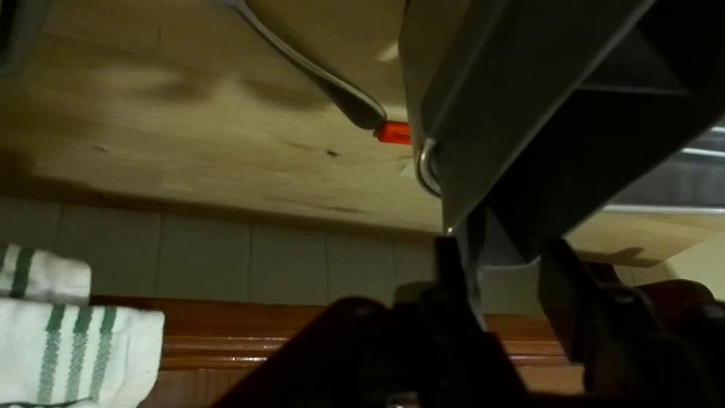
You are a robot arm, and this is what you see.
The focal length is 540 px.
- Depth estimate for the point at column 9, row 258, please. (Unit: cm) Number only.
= 27.5
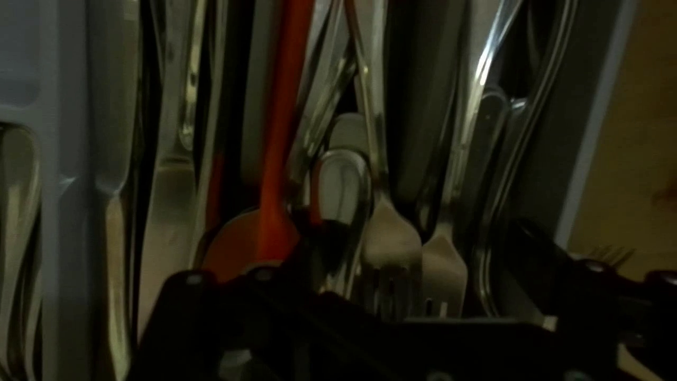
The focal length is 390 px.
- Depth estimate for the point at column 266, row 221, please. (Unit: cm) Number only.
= 15.0
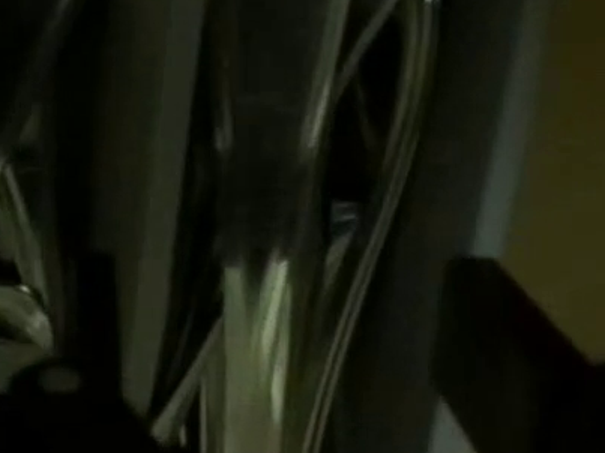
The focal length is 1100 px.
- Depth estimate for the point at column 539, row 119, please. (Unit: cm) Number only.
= 24.8
